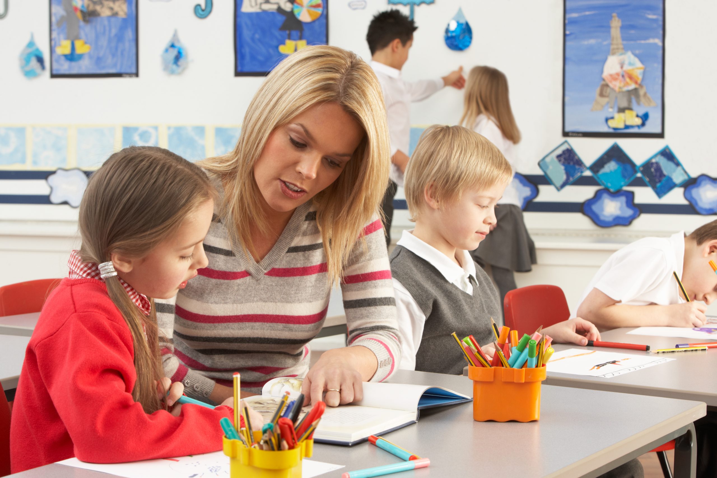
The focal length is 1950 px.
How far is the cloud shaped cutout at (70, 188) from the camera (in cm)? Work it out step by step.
Edge pixels: (46, 180), (88, 180)
Real size parallel to the image plane ≈ 16.5 cm
Size in the image = 88 - 46 = 42 px
Distance from the camera = focal length · real size / size in the image = 1950 · 16.5 / 42 = 766.1 cm
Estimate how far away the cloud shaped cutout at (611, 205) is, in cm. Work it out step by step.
Edge pixels: (582, 209), (639, 210)
Real size parallel to the image plane ≈ 19.1 cm
Size in the image = √((639 - 582)² + (210 - 209)²) = 57 px
Distance from the camera = focal length · real size / size in the image = 1950 · 19.1 / 57 = 653.4 cm
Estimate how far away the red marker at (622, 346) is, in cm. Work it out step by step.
Edge pixels: (587, 343), (649, 348)
Real size parallel to the image plane ≈ 14.2 cm
Size in the image = √((649 - 587)² + (348 - 343)²) = 62 px
Distance from the camera = focal length · real size / size in the image = 1950 · 14.2 / 62 = 446.6 cm
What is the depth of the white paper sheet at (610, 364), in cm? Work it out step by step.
Edge pixels: (554, 354), (660, 363)
Real size parallel to the image plane ≈ 23.6 cm
Size in the image = √((660 - 554)² + (363 - 354)²) = 106 px
Distance from the camera = focal length · real size / size in the image = 1950 · 23.6 / 106 = 434.2 cm
